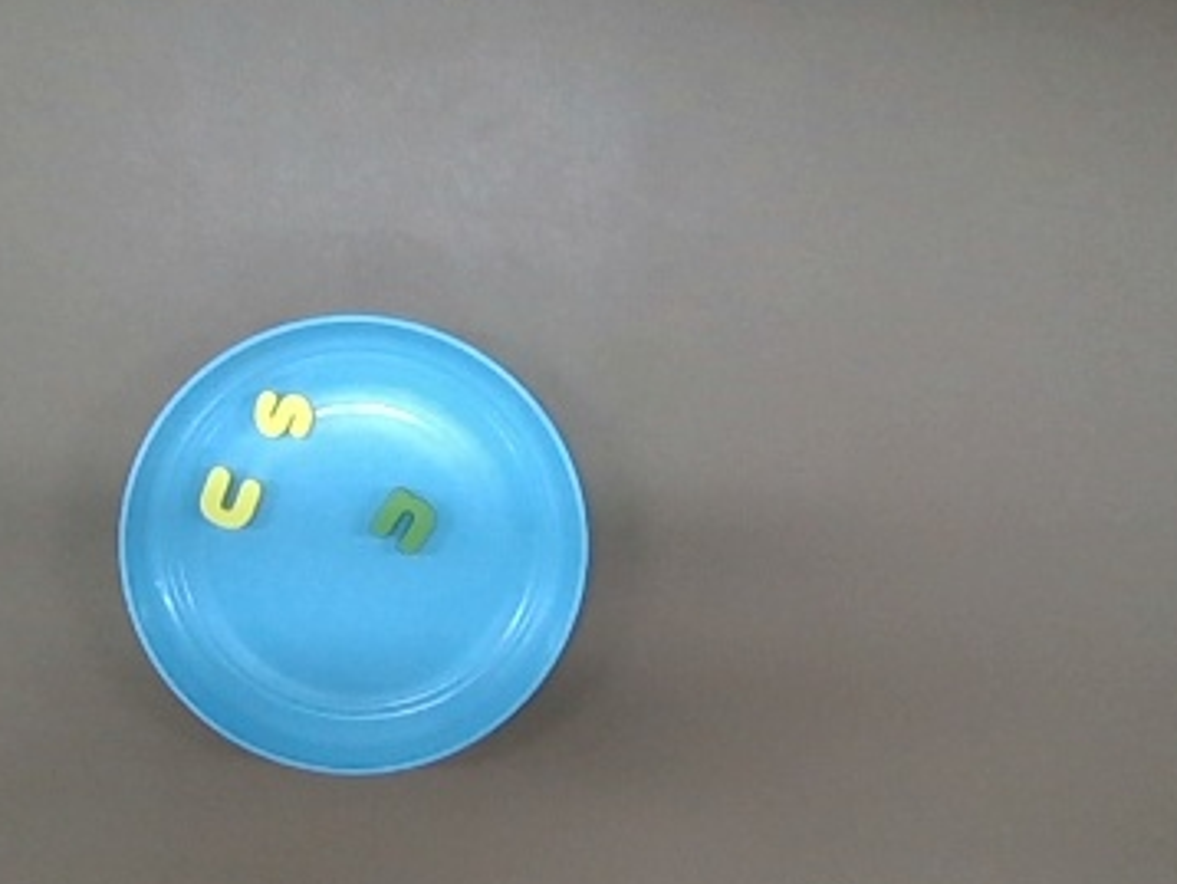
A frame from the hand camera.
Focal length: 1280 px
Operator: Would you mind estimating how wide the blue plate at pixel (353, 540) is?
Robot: 19.7 cm
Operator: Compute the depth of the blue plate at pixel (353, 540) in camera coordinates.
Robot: 55.8 cm
